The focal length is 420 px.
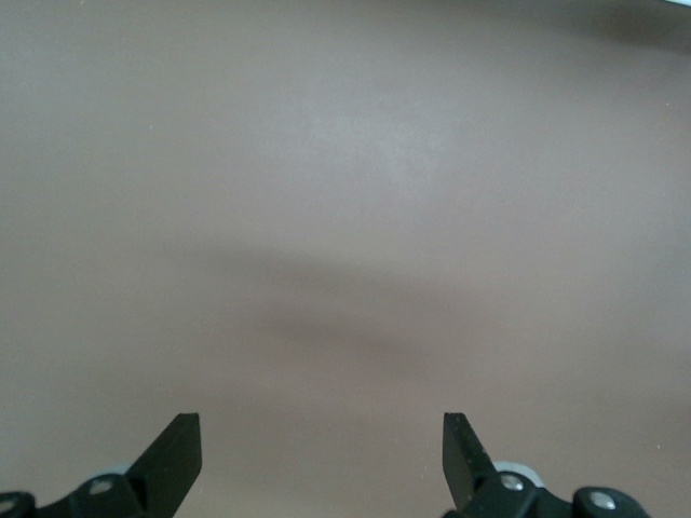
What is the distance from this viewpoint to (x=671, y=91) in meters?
0.521

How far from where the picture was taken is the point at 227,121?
545mm

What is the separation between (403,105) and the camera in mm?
535

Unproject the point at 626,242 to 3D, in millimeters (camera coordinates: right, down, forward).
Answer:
(372, -29, 556)

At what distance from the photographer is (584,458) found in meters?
0.609

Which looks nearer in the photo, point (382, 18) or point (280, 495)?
point (382, 18)

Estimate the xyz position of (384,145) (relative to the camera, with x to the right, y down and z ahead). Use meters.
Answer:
(0.047, -0.154, 0.544)

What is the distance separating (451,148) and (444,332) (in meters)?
0.250

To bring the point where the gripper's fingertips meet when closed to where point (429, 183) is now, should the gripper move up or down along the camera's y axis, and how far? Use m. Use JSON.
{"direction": "up", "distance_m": 0.167}

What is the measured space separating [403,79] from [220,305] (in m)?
0.389

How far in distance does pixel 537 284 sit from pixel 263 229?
0.380m

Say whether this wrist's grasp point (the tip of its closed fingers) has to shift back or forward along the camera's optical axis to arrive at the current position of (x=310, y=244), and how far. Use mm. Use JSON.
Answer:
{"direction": "forward", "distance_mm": 406}

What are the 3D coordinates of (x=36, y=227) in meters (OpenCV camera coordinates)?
(-0.433, -0.051, 0.575)

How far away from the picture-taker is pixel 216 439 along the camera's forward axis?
620 millimetres

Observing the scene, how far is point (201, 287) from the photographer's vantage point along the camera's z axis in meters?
0.585

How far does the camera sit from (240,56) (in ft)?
1.739

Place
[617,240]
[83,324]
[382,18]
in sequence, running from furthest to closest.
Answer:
[83,324] > [617,240] > [382,18]

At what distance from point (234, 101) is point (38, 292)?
0.390 m

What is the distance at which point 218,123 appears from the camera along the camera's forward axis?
1.790ft

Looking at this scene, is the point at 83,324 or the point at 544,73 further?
the point at 83,324

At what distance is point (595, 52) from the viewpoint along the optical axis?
1.691ft

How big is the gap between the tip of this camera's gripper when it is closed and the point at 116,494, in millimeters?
78

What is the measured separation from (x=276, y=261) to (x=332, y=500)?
374 millimetres

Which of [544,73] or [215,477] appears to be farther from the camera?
[215,477]

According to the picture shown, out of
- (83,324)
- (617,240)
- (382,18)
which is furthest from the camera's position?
(83,324)

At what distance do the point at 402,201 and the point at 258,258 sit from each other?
21.0cm

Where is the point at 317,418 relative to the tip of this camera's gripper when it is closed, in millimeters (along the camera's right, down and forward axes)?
(-35, 164, 446)
